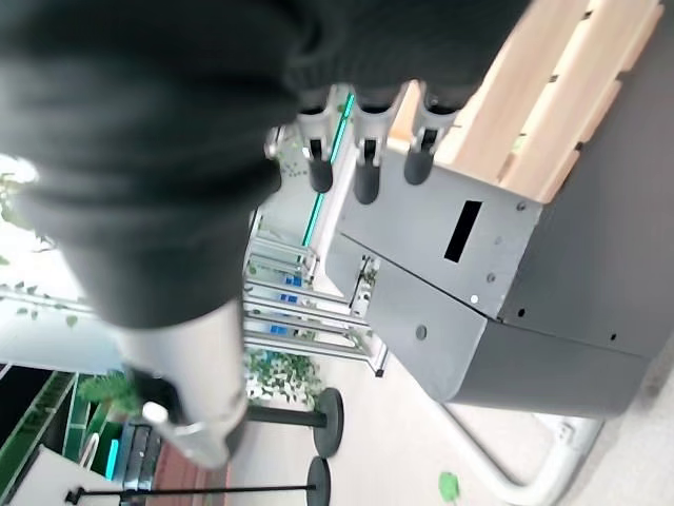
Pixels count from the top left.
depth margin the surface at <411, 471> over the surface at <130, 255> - 1188 mm
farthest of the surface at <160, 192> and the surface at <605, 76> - The surface at <605, 76>
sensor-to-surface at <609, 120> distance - 370 mm
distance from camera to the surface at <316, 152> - 153 mm
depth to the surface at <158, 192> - 61 mm
